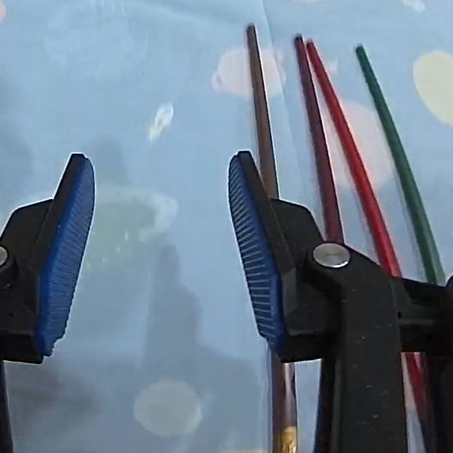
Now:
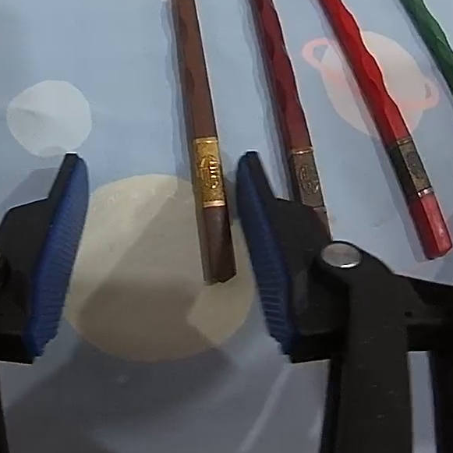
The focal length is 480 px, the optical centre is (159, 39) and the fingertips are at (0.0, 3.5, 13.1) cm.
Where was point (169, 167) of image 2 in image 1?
[254, 441]
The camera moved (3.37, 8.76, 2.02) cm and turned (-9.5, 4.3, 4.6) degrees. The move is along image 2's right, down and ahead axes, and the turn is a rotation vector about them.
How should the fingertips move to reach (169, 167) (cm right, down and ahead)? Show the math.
In image 1: (254, 441)
Lens distortion: too large to triangulate
Depth ≈ 13.2 cm
Right of the camera = (x - centre x) · depth / focal length = (169 - 159) · 13.2 / 480 = 0.3 cm
Down from the camera = (y - centre y) · depth / focal length = (167 - 39) · 13.2 / 480 = 3.5 cm
Offset = (right, down, depth) - fingertips = (0.3, 3.5, 13.2) - (0.0, 3.5, 13.1) = (0.3, 0.0, 0.1) cm
Between the fingers? yes
